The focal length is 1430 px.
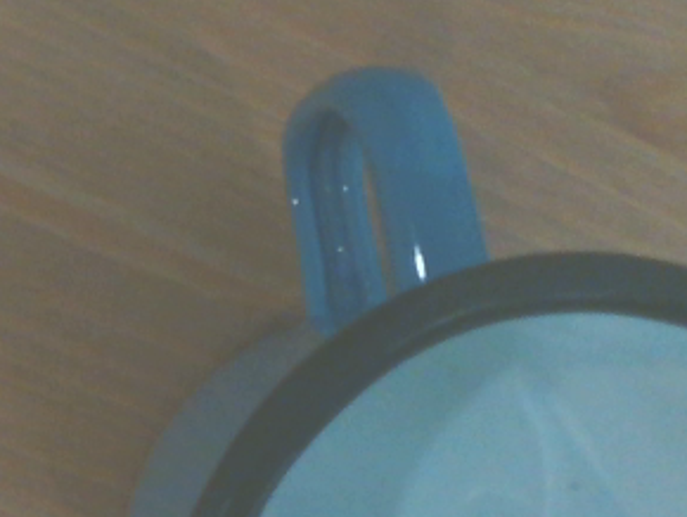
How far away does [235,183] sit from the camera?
0.735 ft

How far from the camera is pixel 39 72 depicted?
8.56 inches

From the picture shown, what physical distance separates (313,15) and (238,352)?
55 mm

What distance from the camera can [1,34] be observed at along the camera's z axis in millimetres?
216

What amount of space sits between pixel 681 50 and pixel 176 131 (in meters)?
0.085

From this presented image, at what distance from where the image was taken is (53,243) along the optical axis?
21.7cm

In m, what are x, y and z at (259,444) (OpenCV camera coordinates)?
(-0.008, 0.018, 0.142)

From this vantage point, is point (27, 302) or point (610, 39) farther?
point (610, 39)

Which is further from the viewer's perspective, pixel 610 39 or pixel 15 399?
pixel 610 39

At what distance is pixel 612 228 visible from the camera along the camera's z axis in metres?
0.239

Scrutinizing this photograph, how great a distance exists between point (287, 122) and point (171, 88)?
19 mm

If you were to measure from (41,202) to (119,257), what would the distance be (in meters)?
0.015

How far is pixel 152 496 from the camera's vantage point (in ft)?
0.708

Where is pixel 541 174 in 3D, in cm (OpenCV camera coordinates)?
(3.2, -1.4, 23.7)

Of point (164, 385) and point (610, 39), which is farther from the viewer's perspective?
point (610, 39)

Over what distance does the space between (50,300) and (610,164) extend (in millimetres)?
93

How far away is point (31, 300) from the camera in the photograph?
0.215 m

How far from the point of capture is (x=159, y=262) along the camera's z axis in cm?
22.1

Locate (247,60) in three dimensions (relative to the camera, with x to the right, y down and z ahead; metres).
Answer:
(-0.015, -0.031, 0.226)

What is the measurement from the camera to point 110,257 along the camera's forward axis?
219 millimetres
